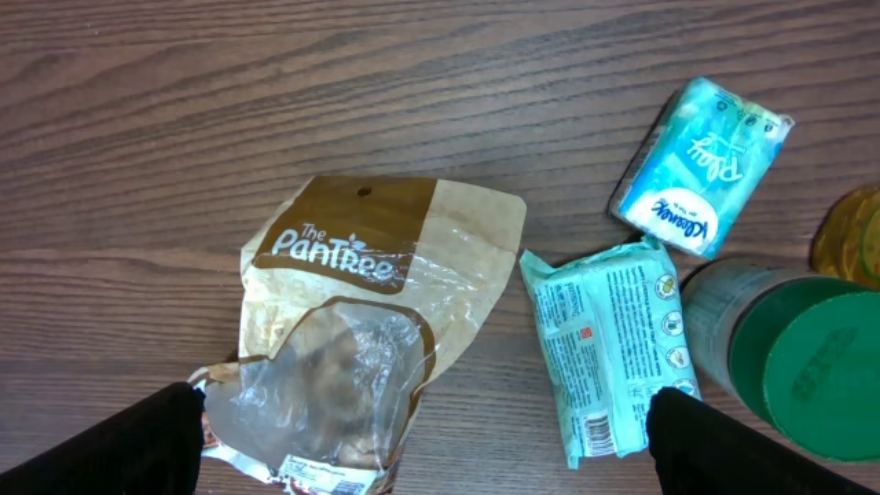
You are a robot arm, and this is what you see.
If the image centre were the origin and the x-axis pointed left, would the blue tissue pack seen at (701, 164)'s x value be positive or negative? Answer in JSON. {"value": "negative"}
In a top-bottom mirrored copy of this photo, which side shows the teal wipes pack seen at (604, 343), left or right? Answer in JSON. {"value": "right"}
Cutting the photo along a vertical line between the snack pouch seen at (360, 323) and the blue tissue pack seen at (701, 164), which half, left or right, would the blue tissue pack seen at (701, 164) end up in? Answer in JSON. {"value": "right"}
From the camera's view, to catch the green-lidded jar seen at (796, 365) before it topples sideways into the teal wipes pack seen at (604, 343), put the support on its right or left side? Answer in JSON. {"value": "left"}
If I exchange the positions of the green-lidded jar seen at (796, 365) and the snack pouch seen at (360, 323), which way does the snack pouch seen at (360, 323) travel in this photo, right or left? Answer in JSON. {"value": "right"}
